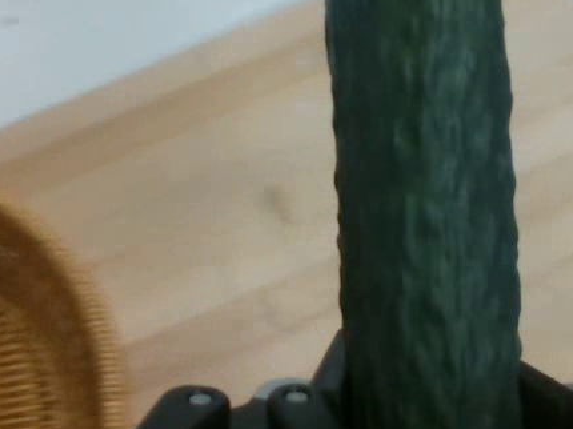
> Tell me if the cucumber at (424,199) is farther away than the surface at (260,29).
no
> Tell me if the surface at (467,275) is farther away than the surface at (567,376).
no
> Tell me the distance between the surface at (260,29) and the cucumber at (424,199). Reply in plain English.
Around 32.9 cm.
> Distance of the surface at (313,32) from camera < 20 cm?
no
> Determine whether the surface at (33,337) is located at a distance greater than 70 cm from the camera.
no
> What distance separates the surface at (19,25) from the camera? Reply in plain English.
It's 45.0 cm away.
> How long would a straight line from the surface at (467,275) to the surface at (33,337) be? Reply in plain English.
About 31.2 cm.
